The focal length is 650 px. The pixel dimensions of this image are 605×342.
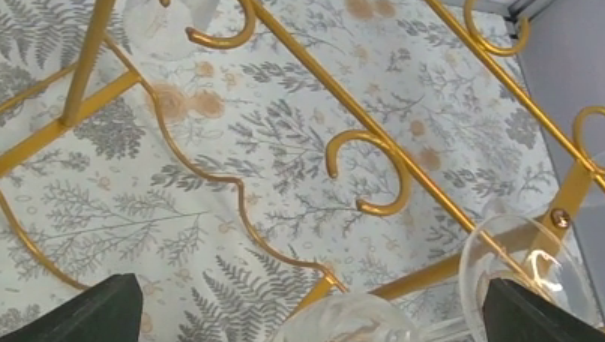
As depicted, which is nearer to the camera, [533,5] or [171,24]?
[171,24]

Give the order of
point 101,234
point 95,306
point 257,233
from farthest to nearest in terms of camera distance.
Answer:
point 257,233 → point 101,234 → point 95,306

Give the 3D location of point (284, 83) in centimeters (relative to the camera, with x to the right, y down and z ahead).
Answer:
(-1.8, -8.9, 66.9)

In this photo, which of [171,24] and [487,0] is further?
[487,0]

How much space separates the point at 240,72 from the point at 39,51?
185 millimetres

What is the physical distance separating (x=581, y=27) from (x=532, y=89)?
4.09 inches

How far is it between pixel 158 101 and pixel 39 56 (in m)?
0.103

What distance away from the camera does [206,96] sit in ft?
2.024

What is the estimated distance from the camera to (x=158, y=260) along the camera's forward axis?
1.735ft

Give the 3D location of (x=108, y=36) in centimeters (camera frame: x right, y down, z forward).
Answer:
(-17.4, -12.0, 59.5)

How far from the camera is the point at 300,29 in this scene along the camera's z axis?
0.712 meters

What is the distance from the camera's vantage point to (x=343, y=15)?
75.4 cm

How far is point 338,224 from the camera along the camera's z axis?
62.8 centimetres

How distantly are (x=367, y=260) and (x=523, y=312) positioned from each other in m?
0.509

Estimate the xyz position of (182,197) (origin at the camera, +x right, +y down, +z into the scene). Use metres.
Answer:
(-0.104, 0.023, 0.563)

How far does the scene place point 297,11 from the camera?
0.722m

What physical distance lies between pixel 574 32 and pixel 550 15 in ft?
0.163

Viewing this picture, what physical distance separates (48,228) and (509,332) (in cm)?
44.0

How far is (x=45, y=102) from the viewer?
21.30 inches

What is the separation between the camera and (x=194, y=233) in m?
0.553

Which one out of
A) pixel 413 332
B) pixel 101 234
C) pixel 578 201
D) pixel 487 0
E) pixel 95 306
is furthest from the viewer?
pixel 487 0

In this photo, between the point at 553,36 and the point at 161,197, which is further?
the point at 553,36

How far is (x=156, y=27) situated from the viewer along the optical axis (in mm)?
608
